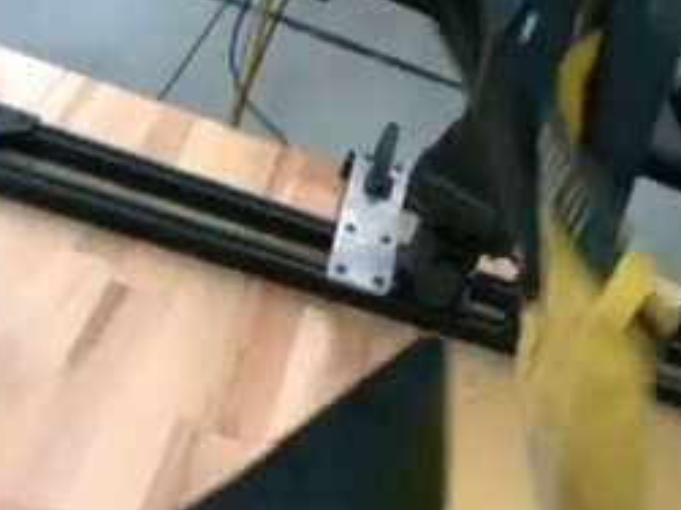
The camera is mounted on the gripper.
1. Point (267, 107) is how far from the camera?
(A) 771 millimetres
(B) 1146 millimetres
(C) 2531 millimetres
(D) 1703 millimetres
C
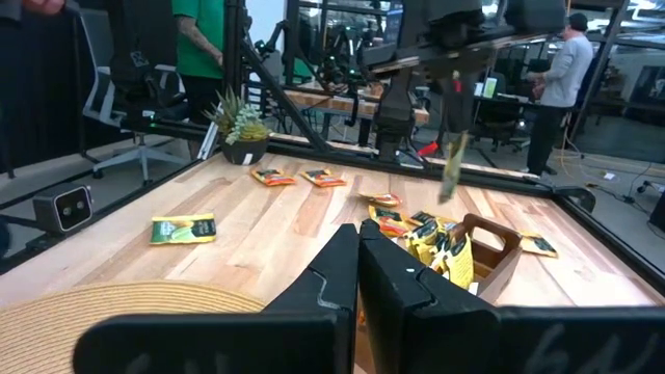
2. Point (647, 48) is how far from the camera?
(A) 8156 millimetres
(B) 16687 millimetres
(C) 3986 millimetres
C
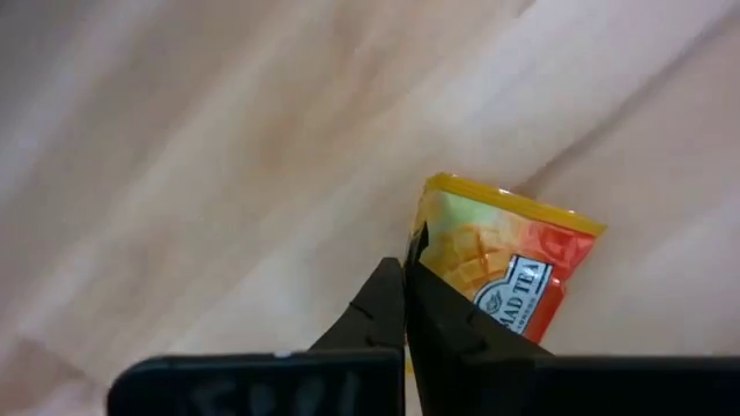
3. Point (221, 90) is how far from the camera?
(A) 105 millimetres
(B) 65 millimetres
A
